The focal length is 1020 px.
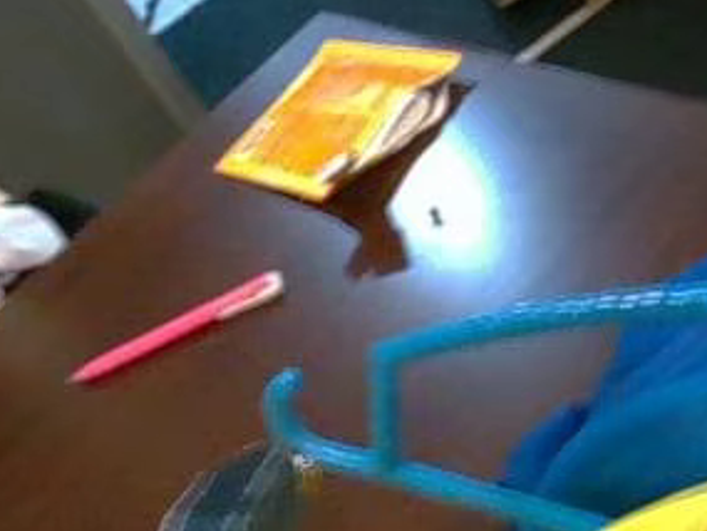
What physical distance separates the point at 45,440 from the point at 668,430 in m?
0.353

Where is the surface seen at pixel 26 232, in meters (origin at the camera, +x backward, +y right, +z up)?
(-0.945, -0.297, 0.028)

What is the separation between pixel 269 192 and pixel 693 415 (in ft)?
1.142

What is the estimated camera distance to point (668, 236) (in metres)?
0.394

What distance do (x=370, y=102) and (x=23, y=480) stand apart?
270mm

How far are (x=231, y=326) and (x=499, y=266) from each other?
144mm

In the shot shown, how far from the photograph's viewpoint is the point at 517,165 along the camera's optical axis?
0.476 metres

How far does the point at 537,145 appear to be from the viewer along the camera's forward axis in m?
0.478

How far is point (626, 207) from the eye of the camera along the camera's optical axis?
42.0cm

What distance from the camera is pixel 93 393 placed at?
52.3cm

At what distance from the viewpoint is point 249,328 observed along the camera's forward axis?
0.494m

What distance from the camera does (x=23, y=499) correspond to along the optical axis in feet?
1.619

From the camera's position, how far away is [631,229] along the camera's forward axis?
408mm

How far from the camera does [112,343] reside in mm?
546

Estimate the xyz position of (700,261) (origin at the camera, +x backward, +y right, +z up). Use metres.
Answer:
(-0.356, 0.126, 0.001)

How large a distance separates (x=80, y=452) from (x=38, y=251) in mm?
466

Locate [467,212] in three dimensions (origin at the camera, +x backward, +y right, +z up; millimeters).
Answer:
(-470, 53, 24)
